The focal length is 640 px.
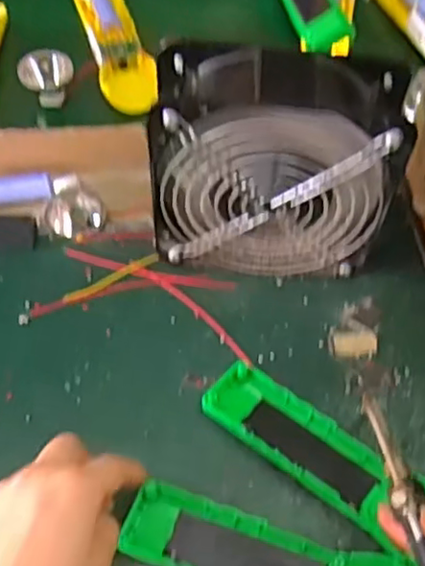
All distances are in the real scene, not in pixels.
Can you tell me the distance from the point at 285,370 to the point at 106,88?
0.960ft

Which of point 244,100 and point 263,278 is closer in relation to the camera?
point 244,100

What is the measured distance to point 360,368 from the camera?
43.3 cm

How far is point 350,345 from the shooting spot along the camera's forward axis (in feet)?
1.455

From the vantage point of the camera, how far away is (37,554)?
0.922ft

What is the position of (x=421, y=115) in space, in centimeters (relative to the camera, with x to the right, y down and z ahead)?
(14.4, -11.4, 45.6)

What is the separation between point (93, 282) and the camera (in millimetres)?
470

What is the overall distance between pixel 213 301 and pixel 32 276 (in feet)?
0.432

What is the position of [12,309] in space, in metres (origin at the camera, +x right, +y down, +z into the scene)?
(-0.139, 0.019, 0.454)

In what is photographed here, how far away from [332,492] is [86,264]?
0.784 feet

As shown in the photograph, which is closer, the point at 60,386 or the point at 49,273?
the point at 60,386

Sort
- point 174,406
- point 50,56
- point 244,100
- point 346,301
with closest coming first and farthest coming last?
point 244,100, point 174,406, point 346,301, point 50,56

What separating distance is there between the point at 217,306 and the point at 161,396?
0.078 metres

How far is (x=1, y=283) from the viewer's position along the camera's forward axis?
466mm

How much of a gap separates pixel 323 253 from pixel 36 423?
0.727ft

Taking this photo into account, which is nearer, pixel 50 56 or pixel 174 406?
pixel 174 406

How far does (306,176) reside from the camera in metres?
0.389

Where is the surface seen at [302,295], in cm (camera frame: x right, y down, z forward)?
(6.6, 1.0, 46.9)

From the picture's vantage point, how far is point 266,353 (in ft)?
1.443

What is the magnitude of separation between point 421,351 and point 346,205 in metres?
0.119

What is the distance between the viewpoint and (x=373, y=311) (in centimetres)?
45.9

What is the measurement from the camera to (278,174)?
40.2 centimetres

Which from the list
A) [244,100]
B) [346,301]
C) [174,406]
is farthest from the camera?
[346,301]
